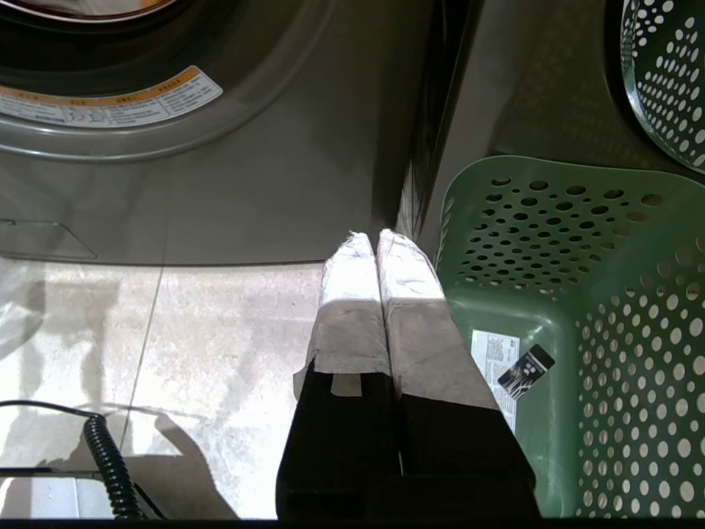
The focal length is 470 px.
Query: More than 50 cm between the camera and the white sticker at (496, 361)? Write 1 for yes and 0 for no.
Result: 1
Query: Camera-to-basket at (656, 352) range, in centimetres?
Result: 54.5 cm
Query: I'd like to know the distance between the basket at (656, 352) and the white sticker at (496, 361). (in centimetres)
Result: 23.3 cm
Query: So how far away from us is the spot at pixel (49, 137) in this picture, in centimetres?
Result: 51.5 cm
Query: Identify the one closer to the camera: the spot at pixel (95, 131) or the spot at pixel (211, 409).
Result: The spot at pixel (95, 131)
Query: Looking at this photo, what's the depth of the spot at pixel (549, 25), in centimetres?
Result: 35.5 cm
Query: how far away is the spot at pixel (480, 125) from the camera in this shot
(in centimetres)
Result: 47.1 cm
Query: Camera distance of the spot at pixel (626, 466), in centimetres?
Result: 55.8 cm
